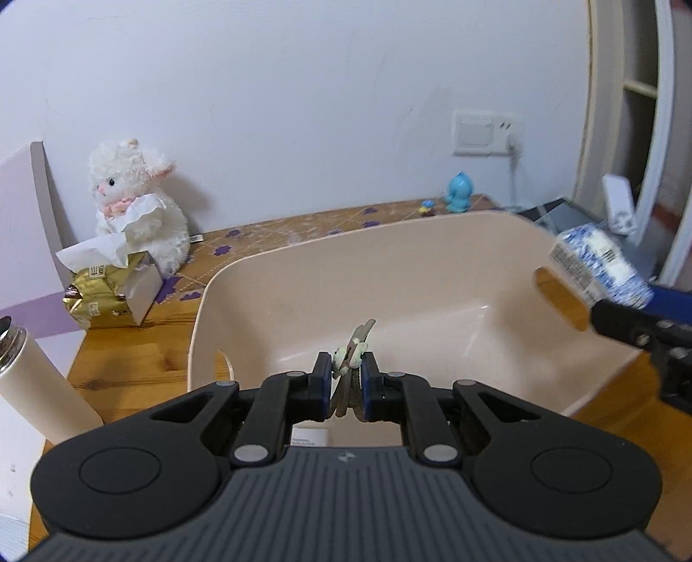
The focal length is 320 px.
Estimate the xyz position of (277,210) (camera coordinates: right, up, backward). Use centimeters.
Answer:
(-12.7, 13.2, -58.0)

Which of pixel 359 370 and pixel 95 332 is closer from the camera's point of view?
pixel 359 370

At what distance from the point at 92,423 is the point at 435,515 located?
1.135 ft

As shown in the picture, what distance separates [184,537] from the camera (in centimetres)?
3.4

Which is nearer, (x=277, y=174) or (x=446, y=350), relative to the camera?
(x=446, y=350)

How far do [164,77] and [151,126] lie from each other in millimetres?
89

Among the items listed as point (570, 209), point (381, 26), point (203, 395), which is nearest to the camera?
point (203, 395)

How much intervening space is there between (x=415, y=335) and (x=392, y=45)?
0.466m

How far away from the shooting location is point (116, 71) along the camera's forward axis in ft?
1.136

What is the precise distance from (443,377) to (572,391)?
0.419ft

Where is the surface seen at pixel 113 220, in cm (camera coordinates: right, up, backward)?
(-35.0, 9.3, -38.7)

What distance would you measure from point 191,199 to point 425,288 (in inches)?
17.46

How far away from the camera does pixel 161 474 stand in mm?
47

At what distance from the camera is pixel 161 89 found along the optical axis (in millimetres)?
396

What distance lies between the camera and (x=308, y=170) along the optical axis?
547 millimetres

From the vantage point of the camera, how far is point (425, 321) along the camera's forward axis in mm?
343

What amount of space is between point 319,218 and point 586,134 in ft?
2.289

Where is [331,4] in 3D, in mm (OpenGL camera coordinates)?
(-24, 443, -373)

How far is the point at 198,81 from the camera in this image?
406 mm

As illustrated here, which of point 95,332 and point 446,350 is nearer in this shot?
point 446,350

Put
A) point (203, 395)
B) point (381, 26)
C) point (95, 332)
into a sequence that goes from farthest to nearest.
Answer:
point (381, 26)
point (95, 332)
point (203, 395)

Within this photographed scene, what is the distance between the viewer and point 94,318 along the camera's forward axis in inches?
13.96

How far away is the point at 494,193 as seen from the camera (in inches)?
25.44
